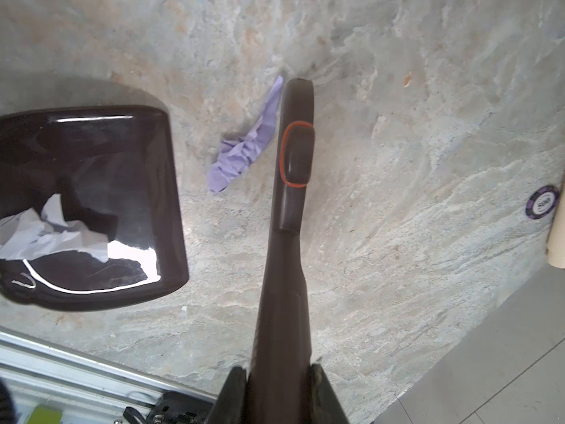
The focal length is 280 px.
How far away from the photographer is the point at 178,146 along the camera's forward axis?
0.235 m

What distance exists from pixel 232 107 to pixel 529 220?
381mm

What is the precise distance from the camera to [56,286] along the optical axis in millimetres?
240

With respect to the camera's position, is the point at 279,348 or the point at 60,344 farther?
the point at 60,344

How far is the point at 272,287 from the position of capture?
0.371 ft

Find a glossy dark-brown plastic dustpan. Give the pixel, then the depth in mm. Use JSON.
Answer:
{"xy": [127, 162], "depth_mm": 222}

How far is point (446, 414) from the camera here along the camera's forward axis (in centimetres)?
45.5

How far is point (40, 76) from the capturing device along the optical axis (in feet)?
0.643

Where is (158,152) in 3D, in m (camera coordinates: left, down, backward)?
(0.104, -0.045, -0.229)

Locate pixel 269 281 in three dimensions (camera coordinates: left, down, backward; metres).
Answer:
(0.006, 0.028, -0.118)

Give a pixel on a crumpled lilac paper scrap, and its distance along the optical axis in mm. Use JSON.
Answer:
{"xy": [247, 150], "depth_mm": 249}

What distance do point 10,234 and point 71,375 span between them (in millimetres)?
187

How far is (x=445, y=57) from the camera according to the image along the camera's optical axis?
10.20 inches

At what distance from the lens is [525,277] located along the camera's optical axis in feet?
1.320

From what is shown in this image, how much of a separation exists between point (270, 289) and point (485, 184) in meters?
0.318

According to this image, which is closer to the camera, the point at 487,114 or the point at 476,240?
the point at 487,114

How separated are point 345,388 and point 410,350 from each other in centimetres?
11.0

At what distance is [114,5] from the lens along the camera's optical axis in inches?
7.56

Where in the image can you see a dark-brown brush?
[283, 265]

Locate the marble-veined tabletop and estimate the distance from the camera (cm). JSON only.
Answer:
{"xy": [423, 150], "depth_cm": 28.9}

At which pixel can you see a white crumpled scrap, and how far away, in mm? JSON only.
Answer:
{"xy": [50, 236], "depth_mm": 211}

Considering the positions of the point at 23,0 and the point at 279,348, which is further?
the point at 23,0
